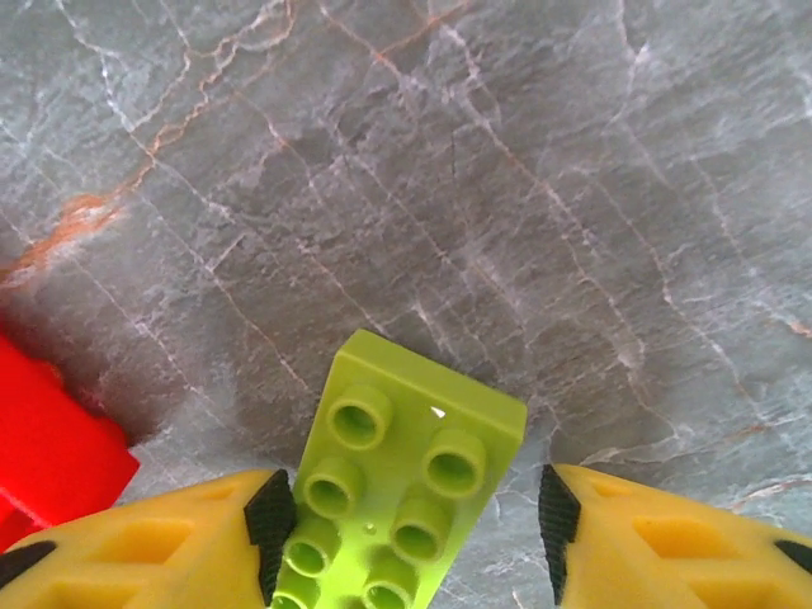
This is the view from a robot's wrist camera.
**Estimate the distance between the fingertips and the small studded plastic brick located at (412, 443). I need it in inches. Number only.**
0.7

